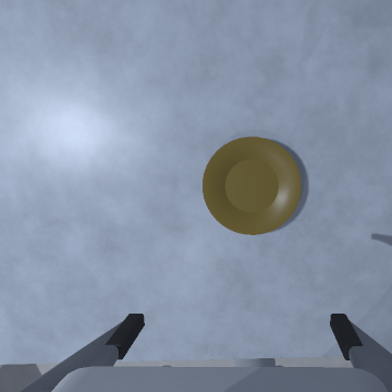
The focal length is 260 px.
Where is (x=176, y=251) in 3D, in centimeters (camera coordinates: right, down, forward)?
(-2.7, 9.0, 42.5)

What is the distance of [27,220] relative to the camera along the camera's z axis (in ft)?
1.544

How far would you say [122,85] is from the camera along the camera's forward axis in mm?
397

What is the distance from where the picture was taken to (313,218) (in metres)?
0.365

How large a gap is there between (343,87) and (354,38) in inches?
2.54

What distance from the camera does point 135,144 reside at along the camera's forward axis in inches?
16.09

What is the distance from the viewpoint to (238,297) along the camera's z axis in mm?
416

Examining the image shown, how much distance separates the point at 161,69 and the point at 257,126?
157 millimetres

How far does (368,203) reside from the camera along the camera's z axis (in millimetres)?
342

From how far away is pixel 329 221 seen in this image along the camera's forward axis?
0.360 metres

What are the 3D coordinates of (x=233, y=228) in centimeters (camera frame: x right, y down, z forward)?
(5.8, 4.9, 38.1)

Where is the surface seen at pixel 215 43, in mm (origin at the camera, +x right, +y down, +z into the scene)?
(28, -212, 357)

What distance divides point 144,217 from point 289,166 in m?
0.237

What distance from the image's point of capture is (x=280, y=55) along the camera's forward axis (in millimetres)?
338

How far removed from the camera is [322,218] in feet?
1.187
